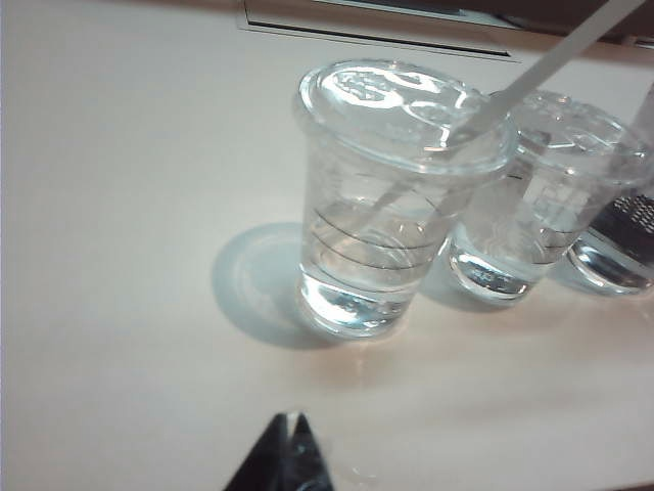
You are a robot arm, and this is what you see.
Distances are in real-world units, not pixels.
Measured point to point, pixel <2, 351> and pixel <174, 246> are 104 mm apart.
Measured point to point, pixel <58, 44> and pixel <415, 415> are 487 mm apart.
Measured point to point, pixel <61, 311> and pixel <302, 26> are 519 mm apart.
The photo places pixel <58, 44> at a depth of 466 mm.
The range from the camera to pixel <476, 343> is 277 mm.
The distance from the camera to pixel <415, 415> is 235 mm.
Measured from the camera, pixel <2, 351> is 223 mm away.
